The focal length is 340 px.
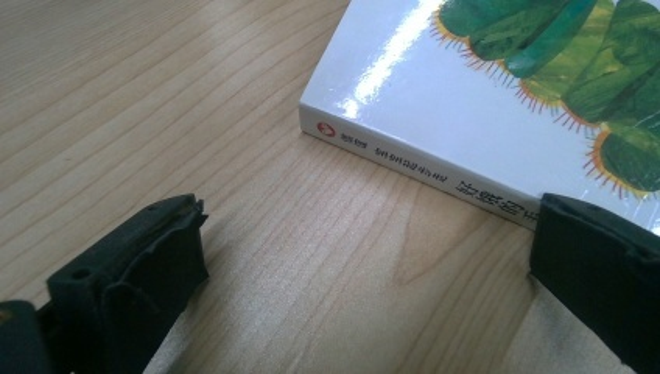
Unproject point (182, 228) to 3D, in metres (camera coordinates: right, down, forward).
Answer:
(-0.032, 0.009, 0.072)

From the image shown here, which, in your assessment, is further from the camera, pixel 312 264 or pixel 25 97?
pixel 25 97

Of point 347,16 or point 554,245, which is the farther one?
point 347,16

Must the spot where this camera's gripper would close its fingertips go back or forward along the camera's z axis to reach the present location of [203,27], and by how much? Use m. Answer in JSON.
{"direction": "forward", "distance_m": 0.028}

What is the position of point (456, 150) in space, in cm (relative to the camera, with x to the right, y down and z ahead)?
(3.7, -1.1, 10.0)

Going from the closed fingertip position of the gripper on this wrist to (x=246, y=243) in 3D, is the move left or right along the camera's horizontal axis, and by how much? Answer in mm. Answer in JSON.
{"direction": "left", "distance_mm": 35}

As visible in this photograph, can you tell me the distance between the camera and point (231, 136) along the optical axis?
0.389 ft

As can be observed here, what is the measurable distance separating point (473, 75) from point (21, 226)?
0.15m

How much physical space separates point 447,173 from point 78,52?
0.15 meters

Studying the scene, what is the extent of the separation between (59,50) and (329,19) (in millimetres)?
110

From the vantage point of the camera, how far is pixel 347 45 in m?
0.11

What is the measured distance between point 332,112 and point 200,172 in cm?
4.8

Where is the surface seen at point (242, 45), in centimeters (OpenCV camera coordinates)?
(-3.6, -5.8, 13.8)

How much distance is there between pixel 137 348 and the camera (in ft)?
0.20

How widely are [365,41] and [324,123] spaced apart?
0.03m

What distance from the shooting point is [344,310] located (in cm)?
9.5

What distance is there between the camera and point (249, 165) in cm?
11.4

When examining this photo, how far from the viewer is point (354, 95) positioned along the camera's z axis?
108 mm

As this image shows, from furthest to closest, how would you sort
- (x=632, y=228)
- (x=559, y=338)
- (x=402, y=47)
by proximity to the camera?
(x=402, y=47), (x=559, y=338), (x=632, y=228)

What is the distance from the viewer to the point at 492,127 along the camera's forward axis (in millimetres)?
102

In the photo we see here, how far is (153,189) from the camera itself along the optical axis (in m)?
0.11

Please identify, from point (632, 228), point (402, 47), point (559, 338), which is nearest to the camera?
point (632, 228)

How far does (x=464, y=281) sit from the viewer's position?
0.325 feet

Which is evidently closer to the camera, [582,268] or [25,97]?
[582,268]

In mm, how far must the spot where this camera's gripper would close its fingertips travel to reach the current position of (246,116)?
53

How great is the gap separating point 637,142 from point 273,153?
0.11 m

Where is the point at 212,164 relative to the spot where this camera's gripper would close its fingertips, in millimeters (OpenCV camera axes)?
(-49, -15, 0)
